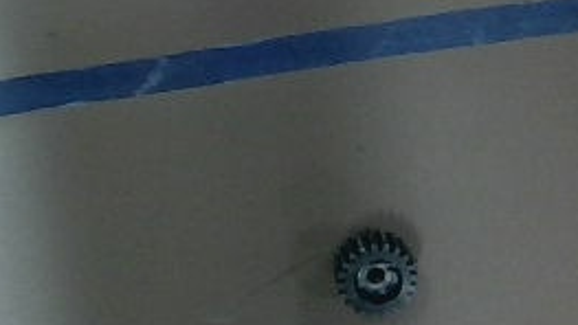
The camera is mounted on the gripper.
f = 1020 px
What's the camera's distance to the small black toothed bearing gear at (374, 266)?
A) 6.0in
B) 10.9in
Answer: B) 10.9in
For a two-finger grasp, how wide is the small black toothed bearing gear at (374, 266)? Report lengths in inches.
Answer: 0.9in
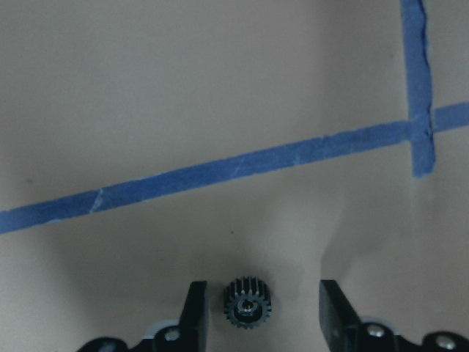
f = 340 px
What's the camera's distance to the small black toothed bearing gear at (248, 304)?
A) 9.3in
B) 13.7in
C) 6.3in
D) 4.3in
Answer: C) 6.3in
